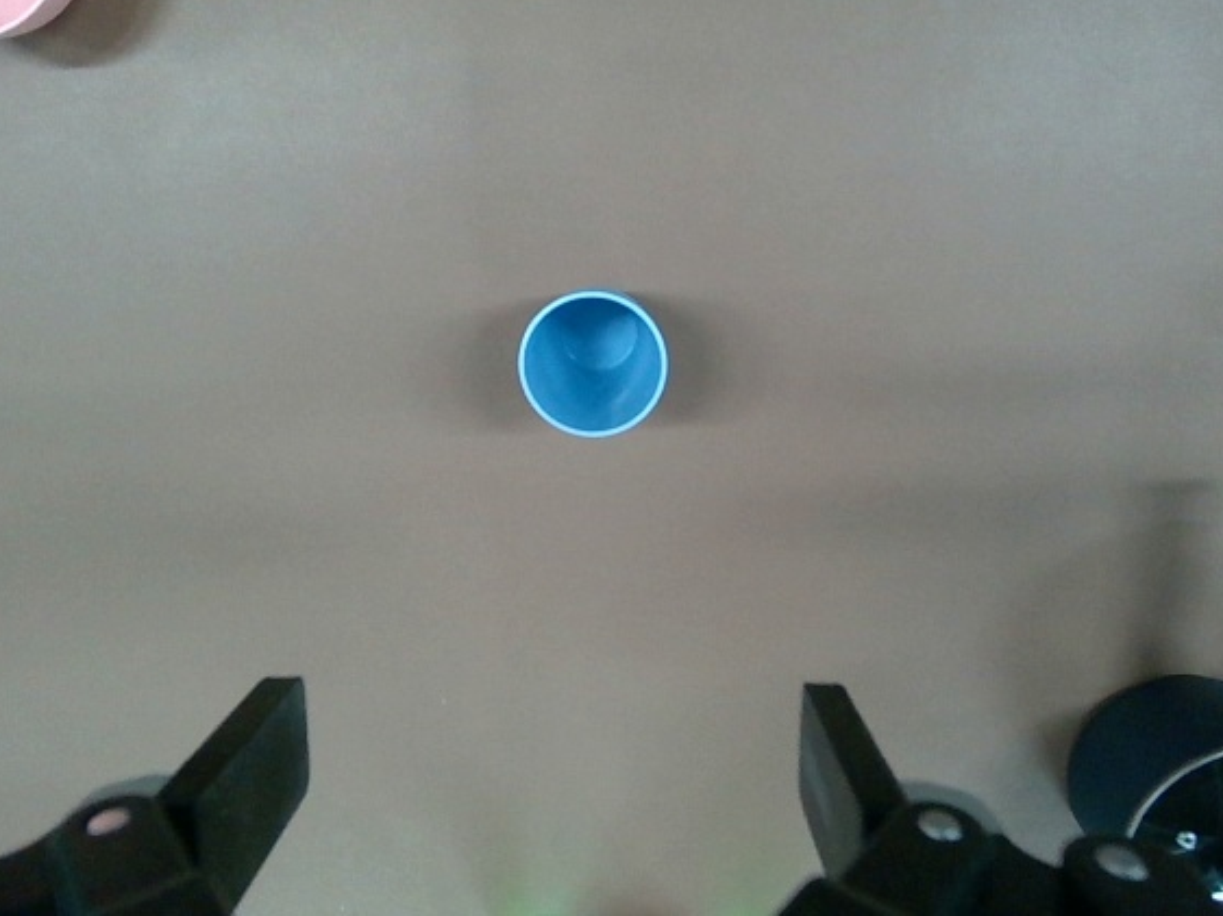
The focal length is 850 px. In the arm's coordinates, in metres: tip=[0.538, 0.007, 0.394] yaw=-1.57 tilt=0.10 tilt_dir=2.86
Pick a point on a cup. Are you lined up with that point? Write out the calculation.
Cup: at (595, 355)
Going straight down, the gripper lands at: (610, 363)
Offset right in the picture ≈ -0.010 m
Offset up in the picture ≈ 0.005 m
Picture right, in the arm's axes = (cos(yaw), sin(yaw)) = (cos(-1.57), sin(-1.57)) = (0.001, -1.000)
Picture up, in the arm's axes = (-sin(yaw), cos(yaw)) = (1.000, 0.001)
Move = offset right × picture right + offset up × picture up = -0.010 × (0.001, -1.000) + 0.005 × (1.000, 0.001) = (0.005, 0.010) m
Goal = tip + move = (0.538, 0.007) + (0.005, 0.010) = (0.543, 0.017) m
Length of the move = √(0.005² + 0.010²) = 0.011 m
Lined up (within 0.02 m)? 0.011 < 0.02, so yes
